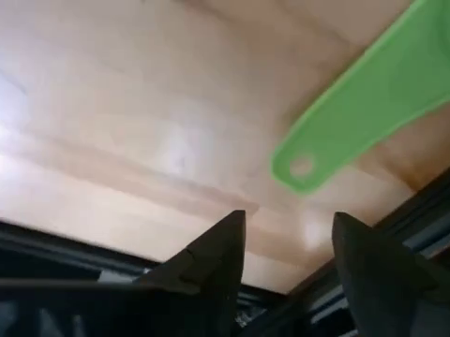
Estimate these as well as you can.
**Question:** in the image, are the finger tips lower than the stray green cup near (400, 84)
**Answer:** Yes.

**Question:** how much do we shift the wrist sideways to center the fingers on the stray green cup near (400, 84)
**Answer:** Right 4.3 cm.

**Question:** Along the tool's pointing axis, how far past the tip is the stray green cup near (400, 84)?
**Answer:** ~2.1 cm.

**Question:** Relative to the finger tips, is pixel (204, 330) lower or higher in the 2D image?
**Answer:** Lower.

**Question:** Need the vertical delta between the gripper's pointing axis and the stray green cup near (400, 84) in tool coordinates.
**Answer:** Up 4.5 cm.

